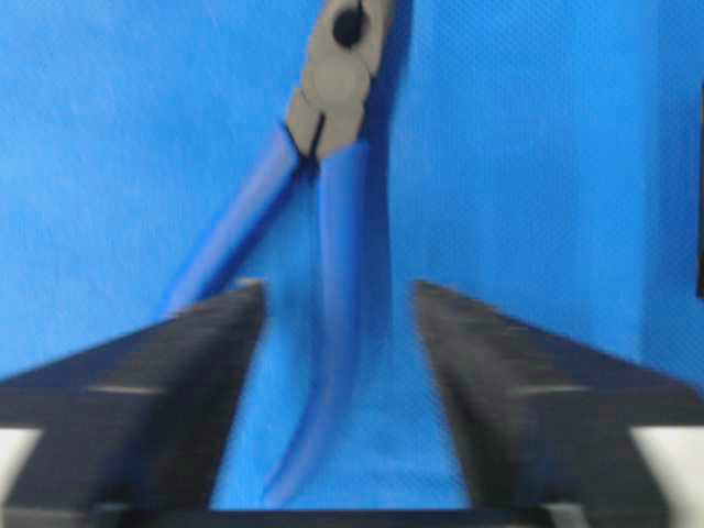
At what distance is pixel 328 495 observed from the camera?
6.67 inches

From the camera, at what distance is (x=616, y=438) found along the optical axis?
79mm

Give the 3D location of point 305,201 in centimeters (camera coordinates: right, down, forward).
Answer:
(-1.0, -1.7, 16.5)

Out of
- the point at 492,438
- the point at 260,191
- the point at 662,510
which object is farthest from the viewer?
the point at 260,191

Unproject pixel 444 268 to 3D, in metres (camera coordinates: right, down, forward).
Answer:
(0.022, -0.001, 0.163)

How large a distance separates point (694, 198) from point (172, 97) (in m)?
0.119

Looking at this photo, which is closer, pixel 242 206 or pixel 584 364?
pixel 584 364

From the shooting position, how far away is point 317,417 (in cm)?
16.2

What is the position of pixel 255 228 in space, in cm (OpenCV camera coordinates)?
(-2.1, -1.0, 16.1)

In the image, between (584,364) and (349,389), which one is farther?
(349,389)

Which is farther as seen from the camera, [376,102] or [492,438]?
[376,102]

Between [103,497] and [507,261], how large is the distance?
0.107 meters

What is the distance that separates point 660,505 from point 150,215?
0.418 ft

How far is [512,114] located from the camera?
0.159m

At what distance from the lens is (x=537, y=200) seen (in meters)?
0.160

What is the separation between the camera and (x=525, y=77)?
0.158 m

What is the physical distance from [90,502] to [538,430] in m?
0.051

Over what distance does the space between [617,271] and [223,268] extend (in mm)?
88

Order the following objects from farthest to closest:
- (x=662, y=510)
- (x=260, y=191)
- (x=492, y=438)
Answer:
(x=260, y=191), (x=492, y=438), (x=662, y=510)

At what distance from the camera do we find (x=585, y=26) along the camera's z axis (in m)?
0.156

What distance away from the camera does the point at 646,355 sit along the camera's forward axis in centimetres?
16.0

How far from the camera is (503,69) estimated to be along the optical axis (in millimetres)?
158

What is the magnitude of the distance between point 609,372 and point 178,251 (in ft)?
0.349
